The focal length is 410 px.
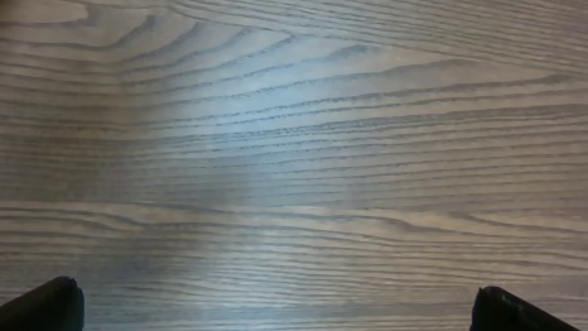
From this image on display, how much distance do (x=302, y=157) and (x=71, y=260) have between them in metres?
0.165

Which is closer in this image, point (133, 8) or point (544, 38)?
point (133, 8)

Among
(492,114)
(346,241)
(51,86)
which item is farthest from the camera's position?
(492,114)

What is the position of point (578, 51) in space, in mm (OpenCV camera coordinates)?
(239, -96, 348)

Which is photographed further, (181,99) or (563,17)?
(563,17)

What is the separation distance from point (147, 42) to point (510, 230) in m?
0.316

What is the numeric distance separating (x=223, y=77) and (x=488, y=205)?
23.4 cm

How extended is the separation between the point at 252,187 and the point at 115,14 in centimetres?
14.1

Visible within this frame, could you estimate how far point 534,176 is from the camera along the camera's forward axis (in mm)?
347

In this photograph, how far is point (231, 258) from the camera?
0.930 feet

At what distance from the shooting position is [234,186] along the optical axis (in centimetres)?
27.9

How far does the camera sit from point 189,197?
0.892ft

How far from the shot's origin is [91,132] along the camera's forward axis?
0.826 ft

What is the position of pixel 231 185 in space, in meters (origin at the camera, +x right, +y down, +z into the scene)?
(-0.043, 0.013, 0.279)

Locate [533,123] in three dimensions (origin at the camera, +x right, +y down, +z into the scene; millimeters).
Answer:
(197, -35, 342)

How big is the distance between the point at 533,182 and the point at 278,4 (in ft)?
0.835

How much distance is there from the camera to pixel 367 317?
317 millimetres

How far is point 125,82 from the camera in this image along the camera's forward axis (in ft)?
0.835

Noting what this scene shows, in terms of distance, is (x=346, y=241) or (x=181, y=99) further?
(x=346, y=241)

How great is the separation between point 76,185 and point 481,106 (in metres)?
0.300

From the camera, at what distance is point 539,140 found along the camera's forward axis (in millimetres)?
346

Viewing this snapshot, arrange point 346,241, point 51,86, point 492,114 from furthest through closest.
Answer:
point 492,114
point 346,241
point 51,86

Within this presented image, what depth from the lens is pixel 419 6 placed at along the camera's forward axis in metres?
0.305
